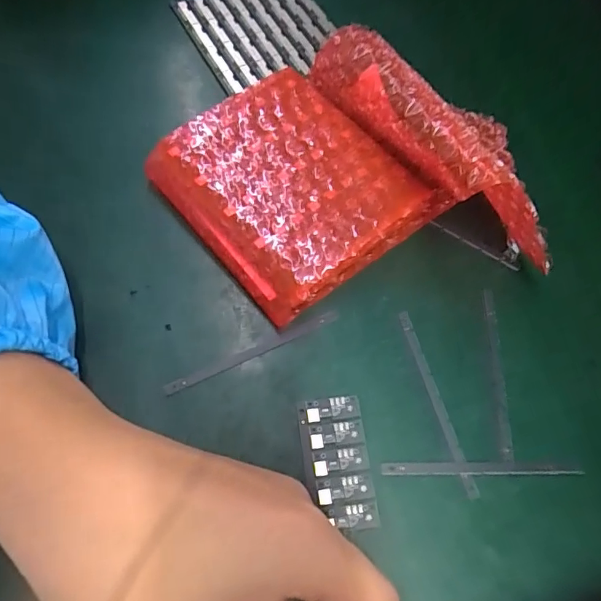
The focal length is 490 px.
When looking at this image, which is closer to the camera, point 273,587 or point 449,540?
point 273,587

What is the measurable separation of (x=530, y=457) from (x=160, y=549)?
0.572 ft

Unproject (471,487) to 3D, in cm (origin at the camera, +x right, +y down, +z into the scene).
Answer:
(7.8, 8.6, 22.6)

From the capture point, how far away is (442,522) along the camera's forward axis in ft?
0.722

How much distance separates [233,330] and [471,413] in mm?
125

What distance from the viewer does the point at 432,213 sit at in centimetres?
28.4

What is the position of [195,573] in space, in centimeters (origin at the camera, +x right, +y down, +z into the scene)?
(-3.2, 8.2, 14.7)

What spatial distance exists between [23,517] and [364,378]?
0.155 meters

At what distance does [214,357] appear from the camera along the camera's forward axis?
0.245 m

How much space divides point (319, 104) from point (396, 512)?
22.3cm

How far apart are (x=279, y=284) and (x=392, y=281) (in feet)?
0.219

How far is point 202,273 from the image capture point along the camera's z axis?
26.3cm

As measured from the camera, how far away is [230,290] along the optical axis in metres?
0.260

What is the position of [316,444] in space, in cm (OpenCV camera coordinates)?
(0.7, 6.7, 22.9)

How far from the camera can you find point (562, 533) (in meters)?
0.222

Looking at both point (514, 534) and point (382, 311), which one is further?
point (382, 311)

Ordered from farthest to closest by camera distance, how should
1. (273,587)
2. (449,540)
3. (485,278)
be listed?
(485,278) > (449,540) > (273,587)

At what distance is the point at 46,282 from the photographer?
0.207 meters

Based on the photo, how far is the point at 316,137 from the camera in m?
0.276

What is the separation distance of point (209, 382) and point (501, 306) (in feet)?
0.521

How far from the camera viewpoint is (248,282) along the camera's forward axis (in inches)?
10.14

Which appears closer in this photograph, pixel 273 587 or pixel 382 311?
pixel 273 587

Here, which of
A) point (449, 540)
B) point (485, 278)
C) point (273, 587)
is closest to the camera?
point (273, 587)
